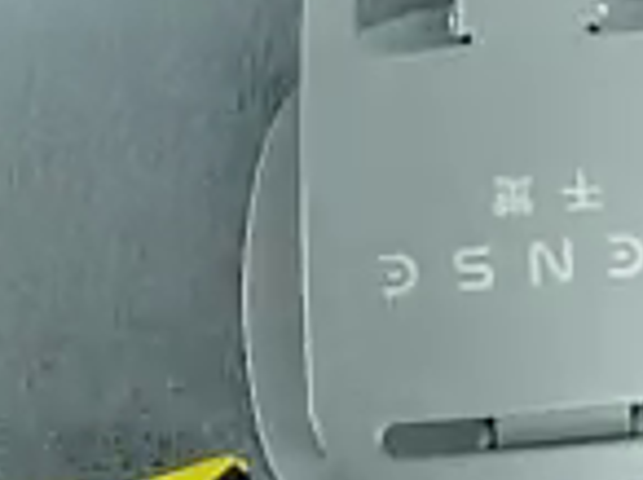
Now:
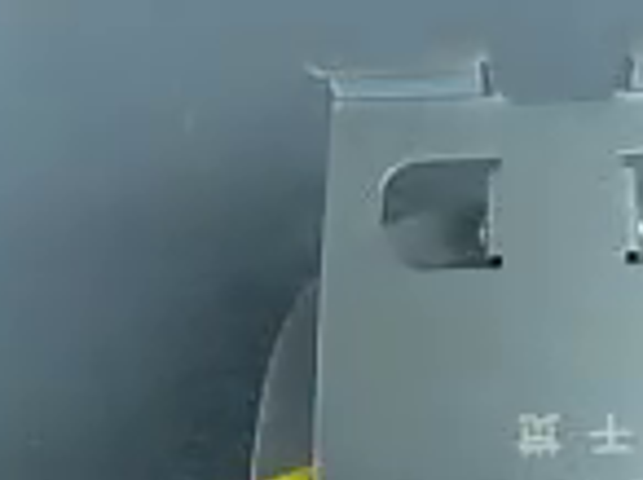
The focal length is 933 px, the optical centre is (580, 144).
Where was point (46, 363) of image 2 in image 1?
out of view
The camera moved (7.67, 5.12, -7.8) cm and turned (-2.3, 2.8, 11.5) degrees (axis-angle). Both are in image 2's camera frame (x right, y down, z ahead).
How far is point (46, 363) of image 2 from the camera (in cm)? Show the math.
Same point in image 1: out of view, so can't triangulate
Estimated depth ≈ 18.0 cm
